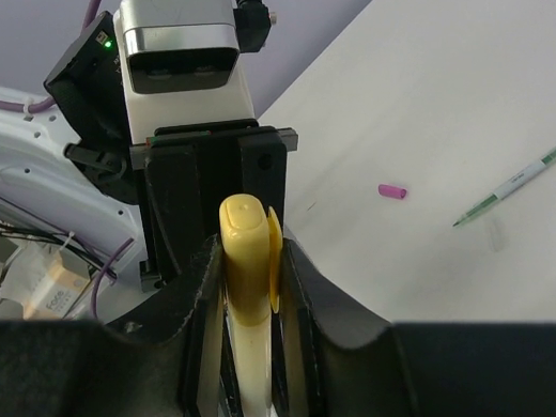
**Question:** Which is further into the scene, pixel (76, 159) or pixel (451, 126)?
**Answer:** pixel (451, 126)

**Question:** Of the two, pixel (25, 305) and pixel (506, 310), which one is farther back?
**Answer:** pixel (25, 305)

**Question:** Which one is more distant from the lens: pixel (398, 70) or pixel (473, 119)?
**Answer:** pixel (398, 70)

